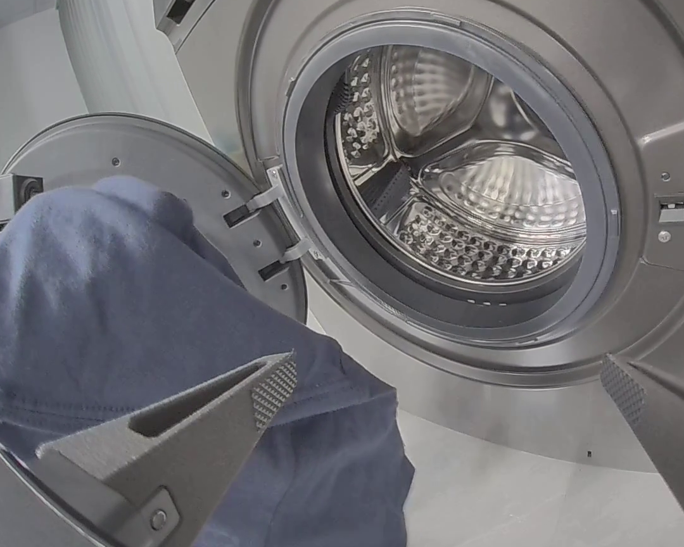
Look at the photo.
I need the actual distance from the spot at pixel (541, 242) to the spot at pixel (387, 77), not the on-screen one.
41.1 cm
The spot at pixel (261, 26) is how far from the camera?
24.7 cm
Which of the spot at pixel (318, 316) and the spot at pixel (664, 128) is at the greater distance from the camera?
The spot at pixel (318, 316)
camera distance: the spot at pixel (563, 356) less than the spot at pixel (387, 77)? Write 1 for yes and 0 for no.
1
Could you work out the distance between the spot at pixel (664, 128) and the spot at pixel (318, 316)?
52.1 cm
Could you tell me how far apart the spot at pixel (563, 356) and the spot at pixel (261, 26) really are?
41.6 cm
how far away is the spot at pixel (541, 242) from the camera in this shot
50.0 cm
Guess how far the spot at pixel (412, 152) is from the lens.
58.8 cm
